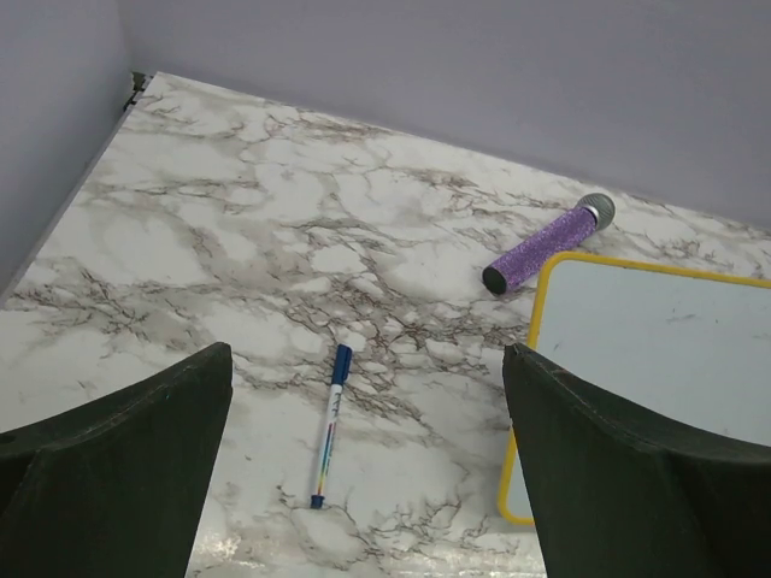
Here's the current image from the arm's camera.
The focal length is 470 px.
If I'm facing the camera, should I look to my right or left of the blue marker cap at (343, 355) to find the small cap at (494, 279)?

Left

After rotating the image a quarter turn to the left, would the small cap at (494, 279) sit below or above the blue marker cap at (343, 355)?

Above

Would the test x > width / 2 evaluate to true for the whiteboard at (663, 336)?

Yes

